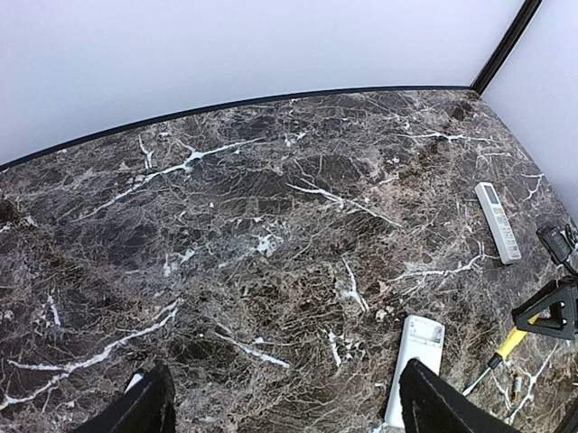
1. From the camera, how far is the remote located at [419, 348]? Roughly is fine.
31 centimetres
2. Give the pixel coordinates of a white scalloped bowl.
This photo doesn't show any white scalloped bowl.
